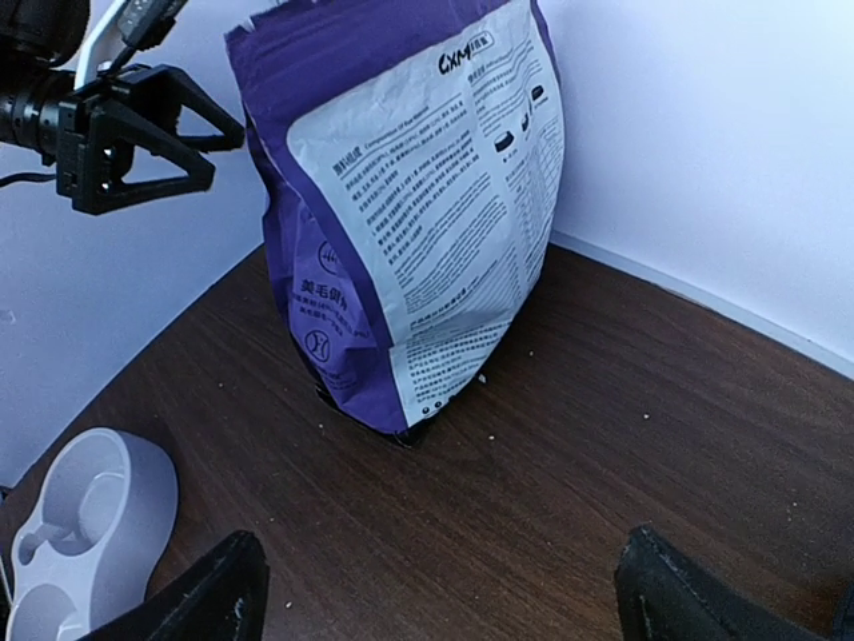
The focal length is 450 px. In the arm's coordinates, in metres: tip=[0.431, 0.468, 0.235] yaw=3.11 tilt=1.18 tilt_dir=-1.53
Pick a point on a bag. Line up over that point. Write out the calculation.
Bag: at (404, 134)
Where the gripper would land: (496, 626)
Offset right in the picture: about -0.010 m
Offset up in the picture: about 0.173 m
Picture right, in the arm's axes = (cos(yaw), sin(yaw)) = (cos(3.11), sin(3.11)) = (-1.000, 0.032)
Picture up, in the arm's axes = (-sin(yaw), cos(yaw)) = (-0.032, -1.000)
Move = offset right * picture right + offset up * picture up = -0.010 * (-1.000, 0.032) + 0.173 * (-0.032, -1.000) = (0.004, -0.173) m
New position = tip + move = (0.431, 0.468) + (0.004, -0.173) = (0.435, 0.295) m
Distance to move = sqrt(0.004^2 + (-0.173)^2) = 0.173 m
Already lined up (within 0.02 m)? 0.173 >= 0.02, so no
